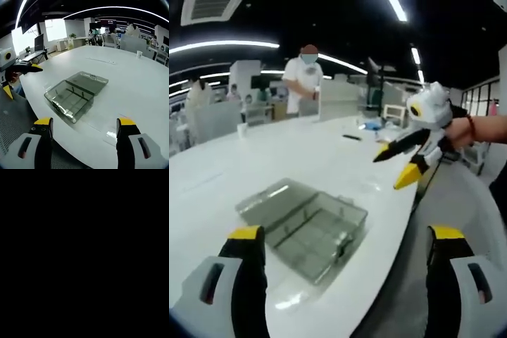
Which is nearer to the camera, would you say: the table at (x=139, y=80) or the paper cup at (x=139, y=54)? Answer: the table
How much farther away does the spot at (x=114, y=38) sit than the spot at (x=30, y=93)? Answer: 1.347 meters
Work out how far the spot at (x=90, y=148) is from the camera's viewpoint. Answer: 0.146 meters
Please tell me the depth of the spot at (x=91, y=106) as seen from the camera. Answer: 0.259 meters
